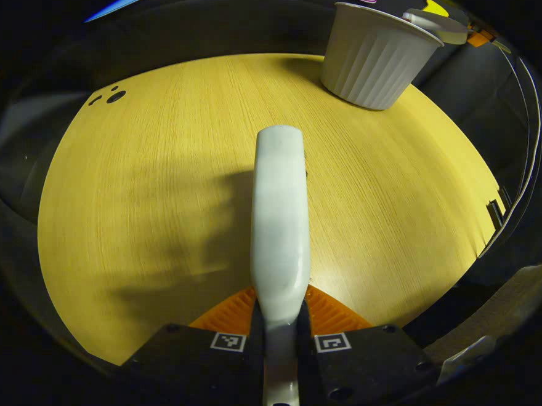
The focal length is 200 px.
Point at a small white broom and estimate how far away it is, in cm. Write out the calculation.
Location: (280, 218)
Edge pixels: (250, 269), (310, 269)
Size in the image = 310 - 250 = 60 px
Physical size ≈ 3.4 cm
Depth = focal length · physical size / size in the image = 200 · 3.4 / 60 = 11.3 cm
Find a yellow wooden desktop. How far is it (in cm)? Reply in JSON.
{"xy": [143, 186], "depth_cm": 21.6}
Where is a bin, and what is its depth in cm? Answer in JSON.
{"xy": [374, 60], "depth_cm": 23.6}
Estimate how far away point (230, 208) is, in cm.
22.2
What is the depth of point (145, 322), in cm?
14.1
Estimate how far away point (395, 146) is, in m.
0.32
